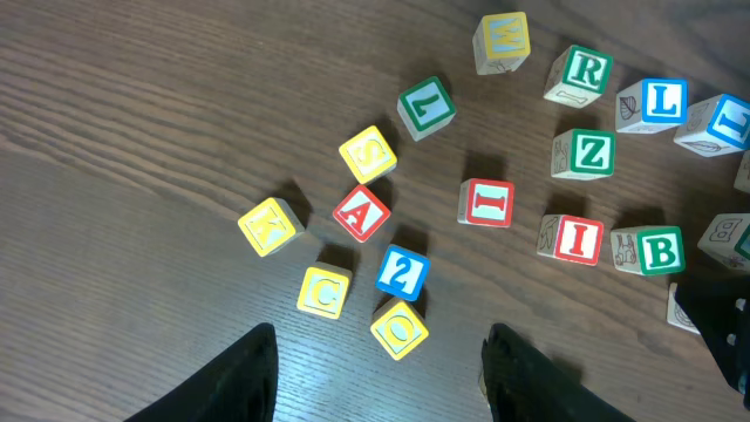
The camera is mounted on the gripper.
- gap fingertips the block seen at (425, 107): 7.7in
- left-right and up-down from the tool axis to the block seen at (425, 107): 1.3in right; 0.9in up
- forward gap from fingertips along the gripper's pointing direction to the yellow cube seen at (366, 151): 7.0in
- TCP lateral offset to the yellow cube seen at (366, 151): 0.3in left
